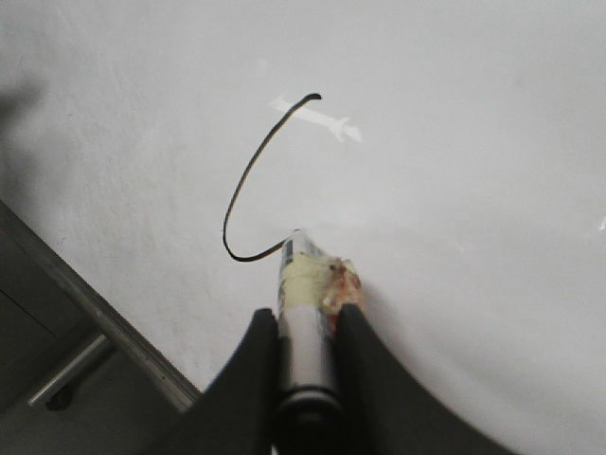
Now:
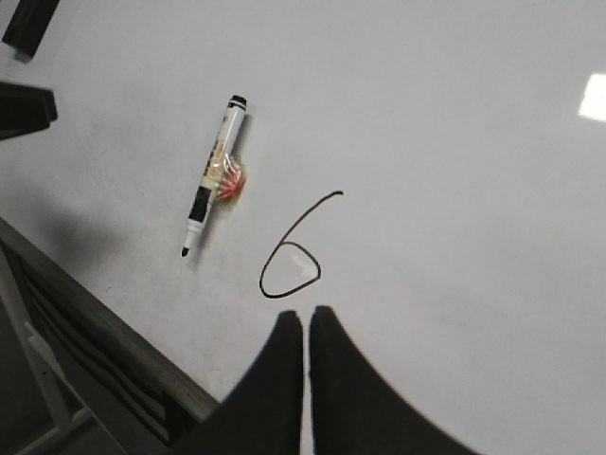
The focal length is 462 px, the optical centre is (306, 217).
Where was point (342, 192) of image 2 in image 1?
[319, 96]
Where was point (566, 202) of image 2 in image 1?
out of view
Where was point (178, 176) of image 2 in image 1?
[103, 85]
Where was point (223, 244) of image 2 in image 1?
[172, 182]
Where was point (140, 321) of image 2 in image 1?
[101, 282]
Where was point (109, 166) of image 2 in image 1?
[29, 77]
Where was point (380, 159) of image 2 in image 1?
[376, 29]
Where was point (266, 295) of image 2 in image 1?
[233, 256]
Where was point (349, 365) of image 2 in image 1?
on the gripper
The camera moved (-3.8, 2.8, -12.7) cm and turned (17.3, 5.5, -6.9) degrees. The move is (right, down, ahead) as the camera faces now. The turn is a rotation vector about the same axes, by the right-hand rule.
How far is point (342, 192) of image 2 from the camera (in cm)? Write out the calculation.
Same point in image 1: (319, 96)
Lens distortion: small
With the camera's turn undone = (319, 96) rotated by (-17.3, -5.5, 6.9) degrees = (280, 238)
Parallax in x = 280 − 342 = -62 px
Pixels from centre = 280 − 306 = -26 px
Depth = (focal length × move right − pixels from centre × move ahead) ÷ parallax = (462 × (-3.8) − (-26) × (-12.7)) ÷ (-62) = (-1755.6 − 330.2) ÷ (-62) = -2085.8 ÷ (-62) = 33.6 cm
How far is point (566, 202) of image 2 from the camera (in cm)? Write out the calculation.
Same point in image 1: out of view, so can't triangulate
Estimated depth ≈ 26.0 cm
